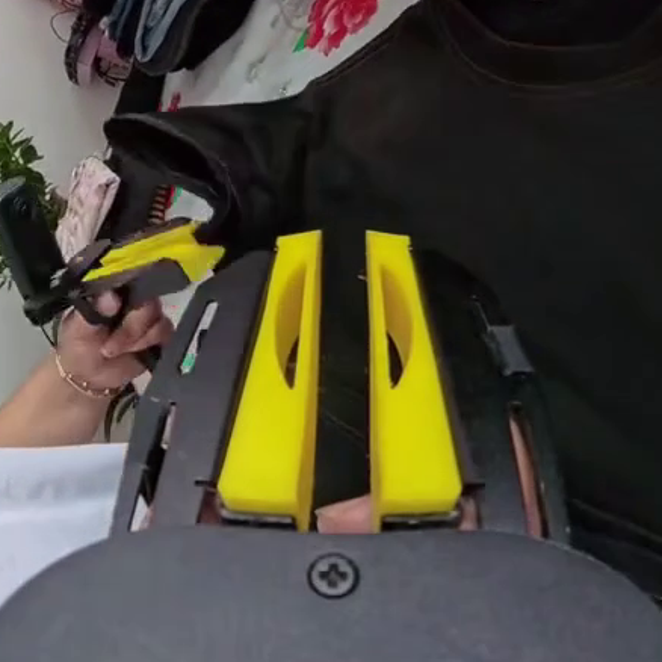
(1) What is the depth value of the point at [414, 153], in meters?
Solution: roughly 0.302 meters
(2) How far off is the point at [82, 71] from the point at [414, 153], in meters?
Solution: roughly 1.703 meters
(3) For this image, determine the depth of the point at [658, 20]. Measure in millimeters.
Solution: roughly 161 millimeters
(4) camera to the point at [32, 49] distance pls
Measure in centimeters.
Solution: roughly 123.3 centimeters
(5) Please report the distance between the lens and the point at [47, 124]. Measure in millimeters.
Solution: roughly 1402 millimeters
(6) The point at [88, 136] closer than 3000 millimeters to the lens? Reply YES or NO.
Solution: YES
